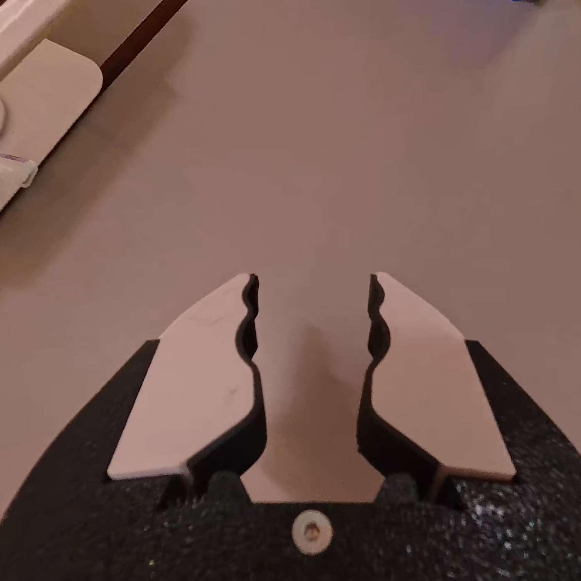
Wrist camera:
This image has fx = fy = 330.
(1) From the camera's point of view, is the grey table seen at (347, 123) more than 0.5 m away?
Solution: no
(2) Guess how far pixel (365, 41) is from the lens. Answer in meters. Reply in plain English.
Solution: In camera coordinates, pixel (365, 41) has a depth of 0.340 m.
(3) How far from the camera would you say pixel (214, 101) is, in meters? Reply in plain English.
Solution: Pixel (214, 101) sits 0.324 m from the camera.
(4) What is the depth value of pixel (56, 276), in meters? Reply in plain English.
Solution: The distance between the lens and pixel (56, 276) is 0.280 m.
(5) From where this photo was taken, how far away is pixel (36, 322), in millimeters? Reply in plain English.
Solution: Pixel (36, 322) is at a depth of 269 mm.
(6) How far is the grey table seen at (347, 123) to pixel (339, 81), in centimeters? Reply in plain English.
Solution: Between the grey table seen at (347, 123) and pixel (339, 81), the distance is 4.8 cm.
